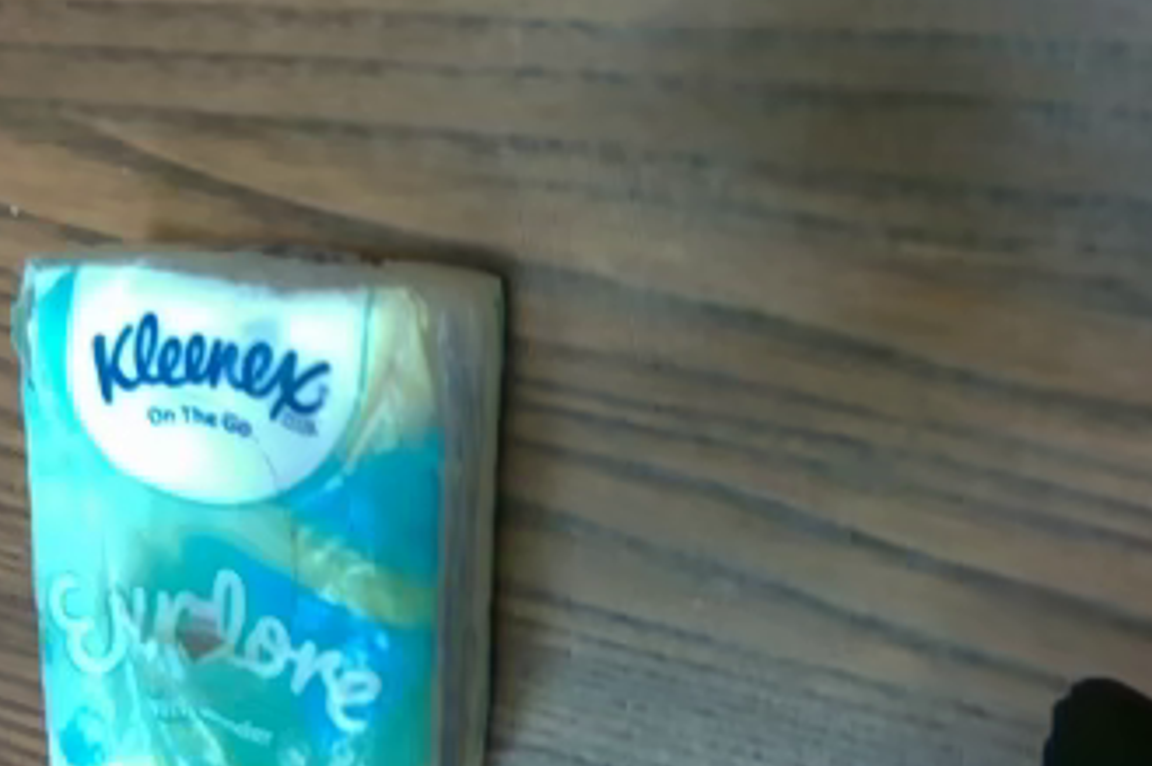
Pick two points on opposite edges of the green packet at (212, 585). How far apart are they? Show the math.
Physical size ≈ 5.3 cm
Endpoints: (38, 577), (489, 598)
Apparent size = sqrt((489 - 38)^2 + (598 - 577)^2) = 451 px
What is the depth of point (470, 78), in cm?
13.7
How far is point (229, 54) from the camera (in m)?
0.15
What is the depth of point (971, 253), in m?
0.12
